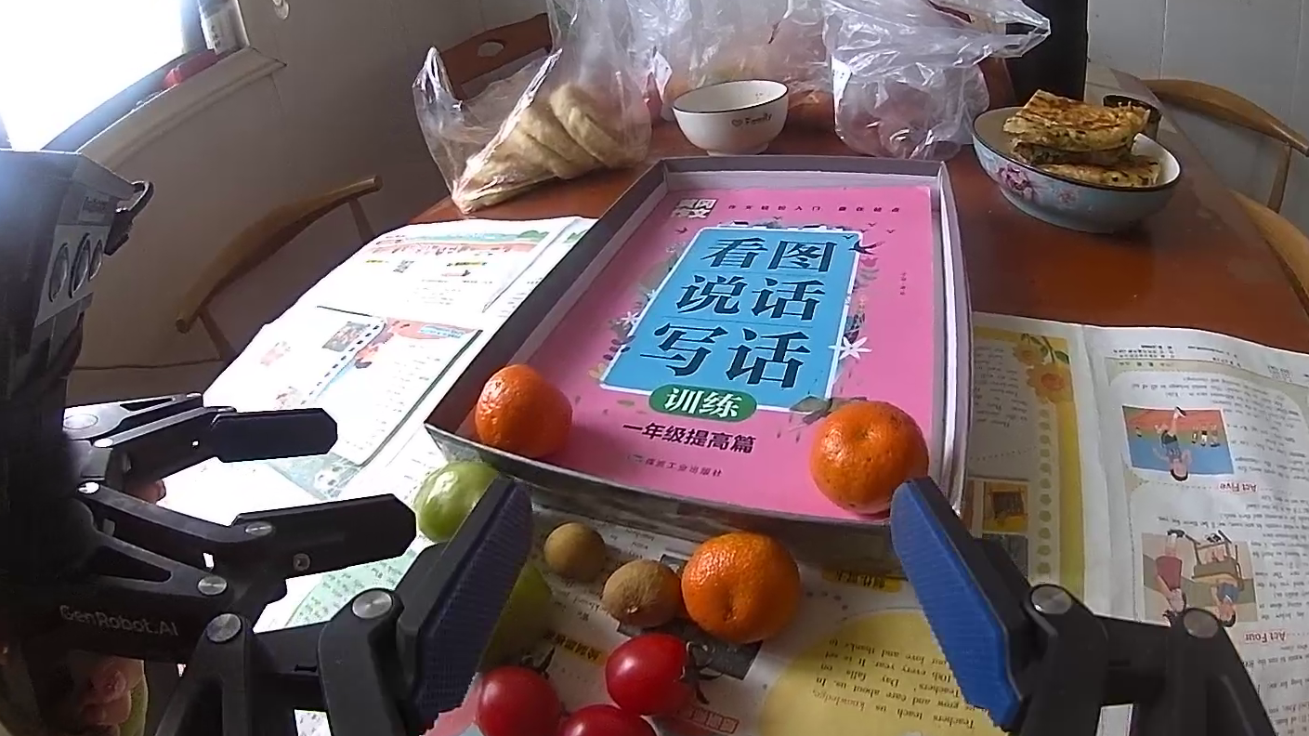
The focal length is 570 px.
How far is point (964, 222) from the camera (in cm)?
38.7
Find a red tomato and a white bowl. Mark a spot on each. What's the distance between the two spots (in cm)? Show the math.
Red tomato: at (517, 708), depth ≈ 14.4 cm
White bowl: at (724, 117), depth ≈ 48.7 cm
Difference across the image ≈ 32.0 cm
Depth difference = 48.7 - 14.4 = 34.3 cm
Straight-line distance = √(difference across the image² + depth difference²) = √(32.0² + 34.3²) = 46.9 cm
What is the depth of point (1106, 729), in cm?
12.2
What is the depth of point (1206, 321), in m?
0.266
